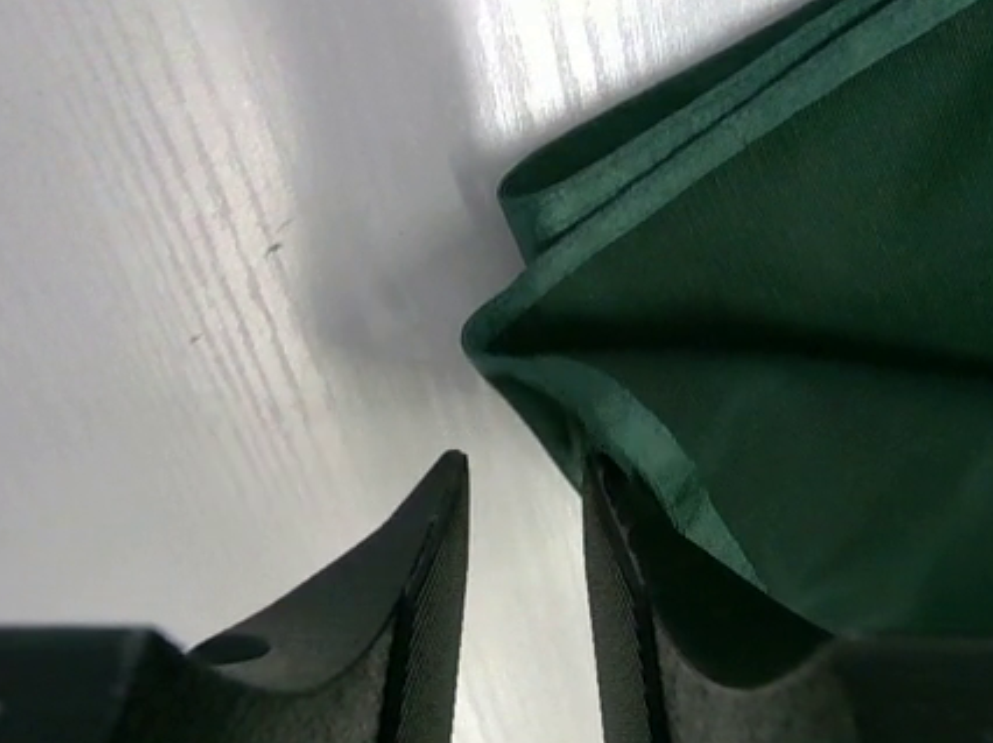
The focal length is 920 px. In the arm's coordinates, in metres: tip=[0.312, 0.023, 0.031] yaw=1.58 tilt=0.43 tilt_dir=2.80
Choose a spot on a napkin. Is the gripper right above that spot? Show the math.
Napkin: at (961, 269)
Spot straight below the gripper: (505, 415)
Gap right in the picture ≈ 0.084 m
Gap up in the picture ≈ 0.025 m
Picture right, in the arm's axes = (cos(yaw), sin(yaw)) = (cos(1.58), sin(1.58)) = (-0.009, 1.000)
Picture up, in the arm's axes = (-sin(yaw), cos(yaw)) = (-1.000, -0.009)
Move = gap right · picture right + gap up · picture up = 0.084 · (-0.009, 1.000) + 0.025 · (-1.000, -0.009) = (-0.026, 0.084) m
New position = tip + move = (0.312, 0.023) + (-0.026, 0.084) = (0.286, 0.107) m
Length of the move = √((-0.026)² + 0.084²) = 0.088 m
Lined up (within 0.02 m)? 0.088 ≥ 0.02, so no
